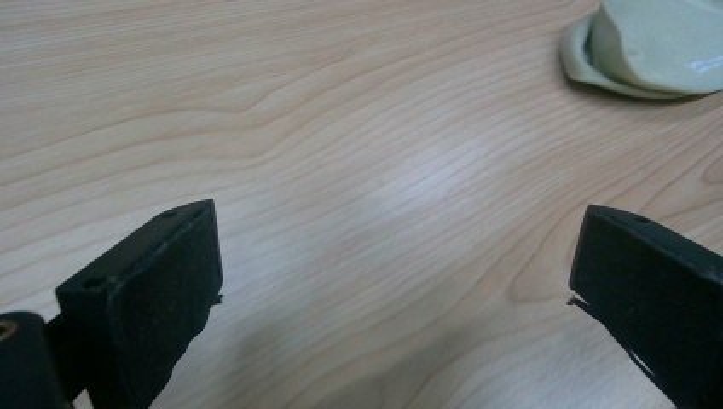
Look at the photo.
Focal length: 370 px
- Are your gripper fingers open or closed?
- Open
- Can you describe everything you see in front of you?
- I see a light wood-grain surface with a soft patch of reflected light on it. My two dark gripper fingers come in from the left and right sides. In the top right corner there is part of a pale greenish, soft-looking item with some light marking on it.
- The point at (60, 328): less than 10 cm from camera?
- Yes
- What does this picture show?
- It shows a pale wooden surface seen between two black gripper fingers, with a pale greenish item partly visible in the top right corner.
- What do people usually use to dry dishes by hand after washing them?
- A dish towel
